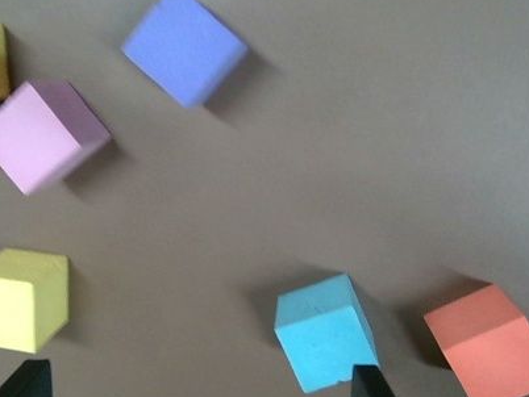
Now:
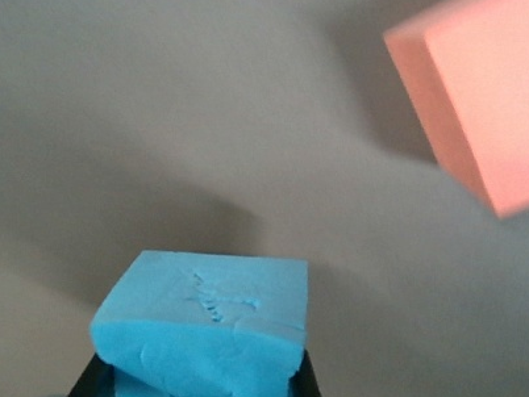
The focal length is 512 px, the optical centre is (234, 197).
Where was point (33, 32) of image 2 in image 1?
[254, 310]
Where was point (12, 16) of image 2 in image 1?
[244, 303]
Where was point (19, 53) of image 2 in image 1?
[246, 318]
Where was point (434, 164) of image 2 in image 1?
[450, 367]
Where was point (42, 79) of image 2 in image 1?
[257, 330]
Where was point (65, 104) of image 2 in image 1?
[267, 341]
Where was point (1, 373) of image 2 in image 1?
out of view
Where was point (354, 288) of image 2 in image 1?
out of view
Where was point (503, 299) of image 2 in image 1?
out of view
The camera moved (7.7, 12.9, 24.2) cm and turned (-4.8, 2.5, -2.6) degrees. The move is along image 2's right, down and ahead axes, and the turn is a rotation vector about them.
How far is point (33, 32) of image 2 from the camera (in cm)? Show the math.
In image 1: (254, 310)
Lens distortion: small
With the camera's turn undone = (254, 310) rotated by (4.8, -2.5, 2.6) degrees = (227, 266)
Shift in y = 266 - 32 = 234 px
Pixels from centre = 266 - 197 = 69 px
Depth = (focal length * move down - pixels from centre * move ahead) / shift = (512 * 12.9 - 69 * 24.2) / 234 = (6604.8 - 1669.8) / 234 = 4935 / 234 = 21.1 cm
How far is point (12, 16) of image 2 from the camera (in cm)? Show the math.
In image 1: (244, 303)
Lens distortion: small
With the camera's turn undone = (244, 303) rotated by (4.8, -2.5, 2.6) degrees = (218, 259)
Shift in y = 259 - 16 = 243 px
Pixels from centre = 259 - 197 = 62 px
Depth = (focal length * move down - pixels from centre * move ahead) / shift = (512 * 12.9 - 62 * 24.2) / 243 = (6604.8 - 1500.4) / 243 = 5104.4 / 243 = 21.0 cm
